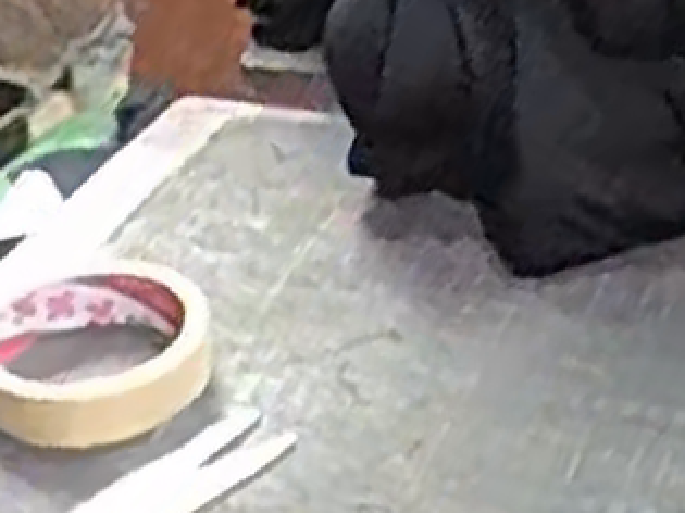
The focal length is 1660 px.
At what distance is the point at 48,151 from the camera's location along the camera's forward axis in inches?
111.75

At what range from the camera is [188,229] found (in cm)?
74.4

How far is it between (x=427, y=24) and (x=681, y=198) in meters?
0.144

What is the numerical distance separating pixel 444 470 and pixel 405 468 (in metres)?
0.014

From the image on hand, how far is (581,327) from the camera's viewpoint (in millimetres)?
653

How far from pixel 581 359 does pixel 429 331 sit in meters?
0.064

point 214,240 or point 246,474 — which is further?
point 214,240

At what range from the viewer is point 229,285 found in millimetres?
704

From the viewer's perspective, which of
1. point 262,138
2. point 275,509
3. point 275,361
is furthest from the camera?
point 262,138

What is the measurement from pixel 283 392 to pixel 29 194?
1.365m

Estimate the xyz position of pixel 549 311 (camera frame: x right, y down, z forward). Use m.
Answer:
(0.083, 0.022, 0.666)

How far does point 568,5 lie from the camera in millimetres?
721

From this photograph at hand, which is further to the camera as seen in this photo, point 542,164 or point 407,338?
point 542,164

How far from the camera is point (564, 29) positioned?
2.383 ft

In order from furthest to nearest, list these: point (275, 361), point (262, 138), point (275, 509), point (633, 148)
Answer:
point (262, 138), point (633, 148), point (275, 361), point (275, 509)

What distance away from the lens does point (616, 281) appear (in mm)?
678

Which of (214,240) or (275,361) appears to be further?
(214,240)

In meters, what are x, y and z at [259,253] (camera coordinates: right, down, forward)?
(-0.036, -0.001, 0.726)

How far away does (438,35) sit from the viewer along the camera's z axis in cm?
76.7

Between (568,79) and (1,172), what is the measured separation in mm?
2085

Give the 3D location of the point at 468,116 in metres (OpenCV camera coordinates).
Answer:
(0.059, -0.066, 0.774)

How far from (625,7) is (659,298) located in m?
0.129

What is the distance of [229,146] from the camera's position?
32.08 inches
